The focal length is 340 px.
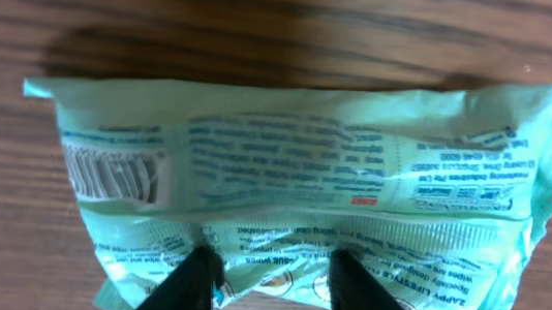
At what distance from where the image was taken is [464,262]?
0.088m

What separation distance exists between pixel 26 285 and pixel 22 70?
0.266 ft

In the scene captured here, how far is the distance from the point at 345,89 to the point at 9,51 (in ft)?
0.290

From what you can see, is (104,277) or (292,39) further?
(104,277)

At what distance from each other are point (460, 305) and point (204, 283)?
70mm

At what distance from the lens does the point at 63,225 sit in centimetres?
11.1

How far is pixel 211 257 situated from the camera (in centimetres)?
8.8

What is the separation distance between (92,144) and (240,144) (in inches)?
1.38

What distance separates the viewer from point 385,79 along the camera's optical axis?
3.61 inches

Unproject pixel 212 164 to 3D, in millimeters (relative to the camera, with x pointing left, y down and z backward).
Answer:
(16, 2, -85)

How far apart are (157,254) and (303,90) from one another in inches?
2.33

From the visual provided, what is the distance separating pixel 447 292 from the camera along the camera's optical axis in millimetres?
92

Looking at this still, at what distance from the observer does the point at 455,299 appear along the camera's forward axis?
0.092 meters

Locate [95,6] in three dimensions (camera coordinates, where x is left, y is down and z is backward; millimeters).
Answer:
(44, -36, -81)

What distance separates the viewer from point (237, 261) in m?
0.094

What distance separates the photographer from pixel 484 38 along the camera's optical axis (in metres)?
0.088

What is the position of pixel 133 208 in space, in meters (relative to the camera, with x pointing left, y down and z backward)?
(0.036, 0.013, -0.086)

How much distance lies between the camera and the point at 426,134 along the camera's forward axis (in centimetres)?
8.5
